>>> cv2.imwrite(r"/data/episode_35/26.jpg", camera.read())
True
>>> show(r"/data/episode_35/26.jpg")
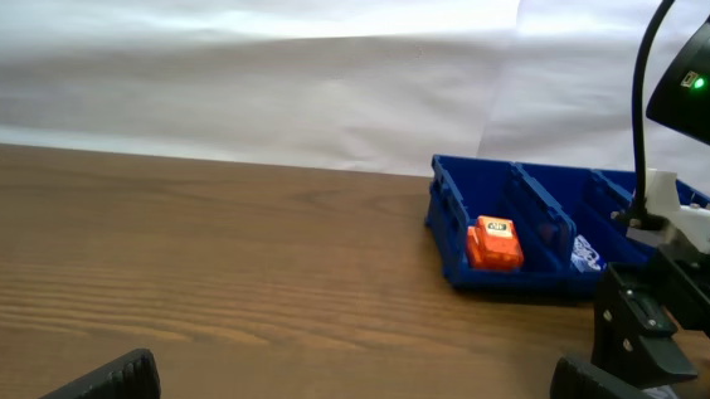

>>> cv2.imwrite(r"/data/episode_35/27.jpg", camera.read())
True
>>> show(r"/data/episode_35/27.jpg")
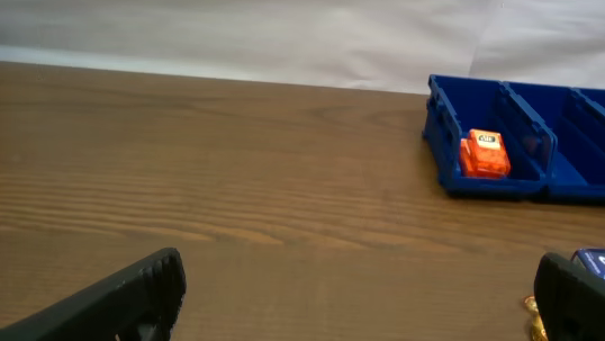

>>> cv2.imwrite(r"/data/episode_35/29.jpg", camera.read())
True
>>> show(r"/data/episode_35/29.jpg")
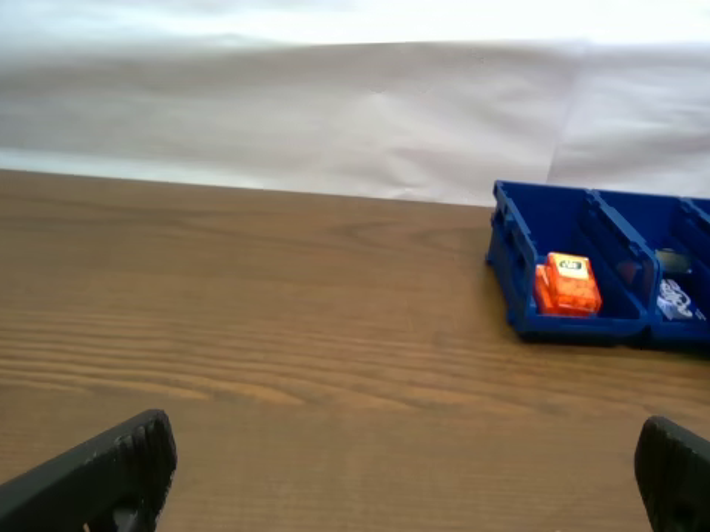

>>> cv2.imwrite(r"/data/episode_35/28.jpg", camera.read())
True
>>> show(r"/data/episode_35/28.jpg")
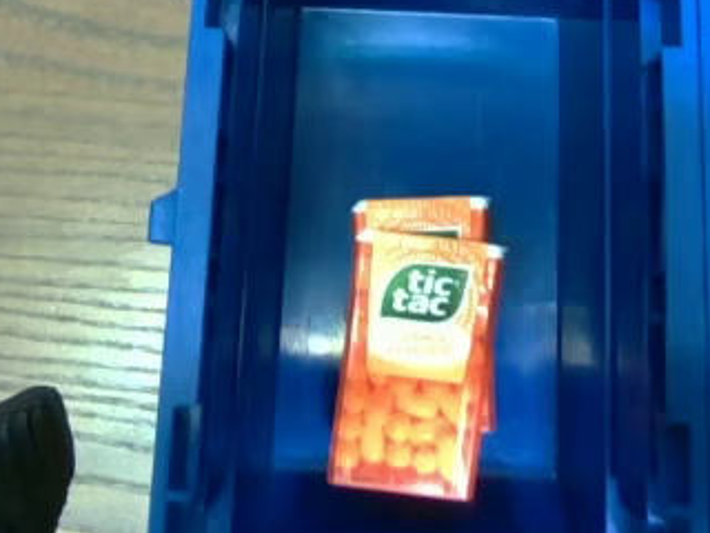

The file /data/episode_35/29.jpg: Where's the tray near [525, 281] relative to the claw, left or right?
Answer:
right
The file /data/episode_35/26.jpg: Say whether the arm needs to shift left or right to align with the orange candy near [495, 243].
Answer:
right
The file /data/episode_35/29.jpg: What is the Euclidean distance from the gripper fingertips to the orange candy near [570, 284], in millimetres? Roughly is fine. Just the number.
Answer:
330
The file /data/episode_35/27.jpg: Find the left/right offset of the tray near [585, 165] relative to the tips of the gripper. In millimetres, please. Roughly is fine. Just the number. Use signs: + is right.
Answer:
+264
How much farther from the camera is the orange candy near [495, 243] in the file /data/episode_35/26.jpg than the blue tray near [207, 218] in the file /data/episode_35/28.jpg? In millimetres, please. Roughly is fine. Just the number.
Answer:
261
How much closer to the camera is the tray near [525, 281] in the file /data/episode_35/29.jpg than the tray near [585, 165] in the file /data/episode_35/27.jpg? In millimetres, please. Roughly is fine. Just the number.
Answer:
65
